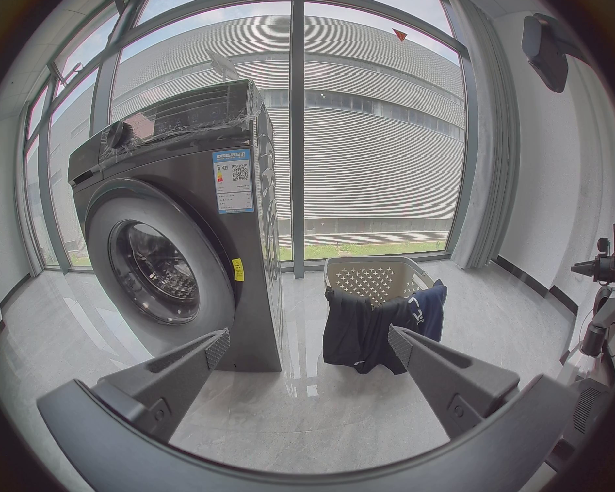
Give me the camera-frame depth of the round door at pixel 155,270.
roughly 41.5cm
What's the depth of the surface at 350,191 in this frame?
roughly 110.1cm
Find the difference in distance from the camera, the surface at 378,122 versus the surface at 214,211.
roughly 62.9cm
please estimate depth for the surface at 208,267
roughly 28.6cm
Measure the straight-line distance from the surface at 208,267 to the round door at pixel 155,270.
roughly 31.7cm
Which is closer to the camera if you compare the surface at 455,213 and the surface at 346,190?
the surface at 346,190
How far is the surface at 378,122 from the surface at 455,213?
roughly 110.6cm
